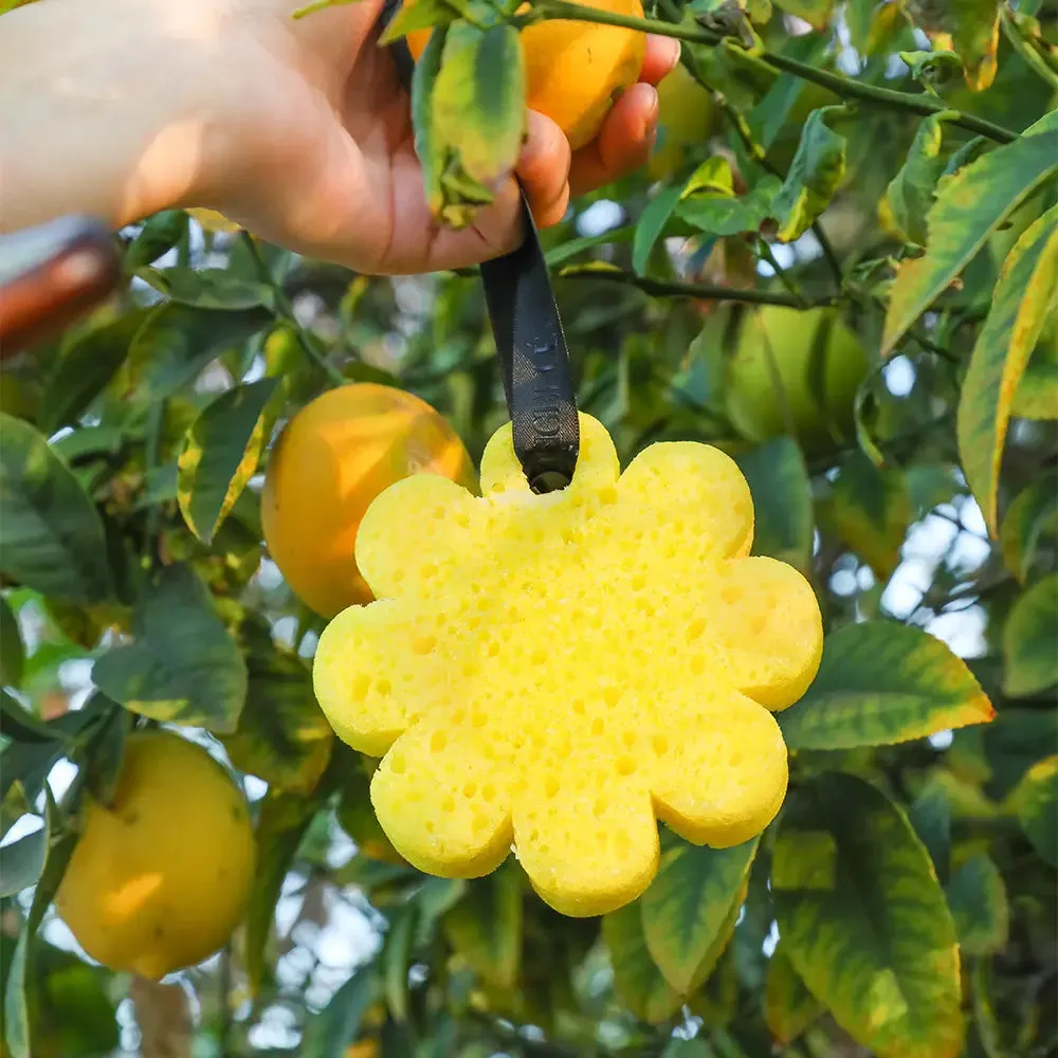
farther one between the green leaf @ (882,691) and the yellow citrus fruit @ (160,861) = The yellow citrus fruit.
the flower-shaped sponge @ (568,669) width estimate = 114 millimeters.
the green leaf @ (882,691) → the yellow citrus fruit @ (160,861) length = 243 millimeters.
